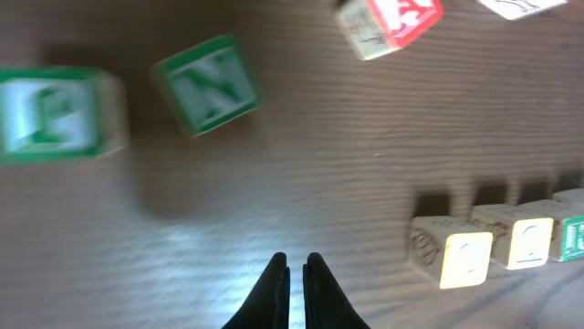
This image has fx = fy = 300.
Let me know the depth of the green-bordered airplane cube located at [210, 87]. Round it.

11cm

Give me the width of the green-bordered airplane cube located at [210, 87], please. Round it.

3cm

